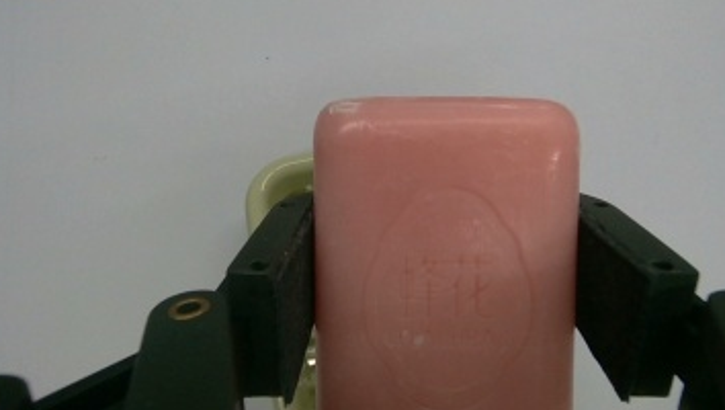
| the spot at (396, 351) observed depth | 8 cm |
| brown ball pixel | brown ball not visible |
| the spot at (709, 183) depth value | 21 cm |
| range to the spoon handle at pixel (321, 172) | not found |
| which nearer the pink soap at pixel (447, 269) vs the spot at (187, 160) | the pink soap at pixel (447, 269) |
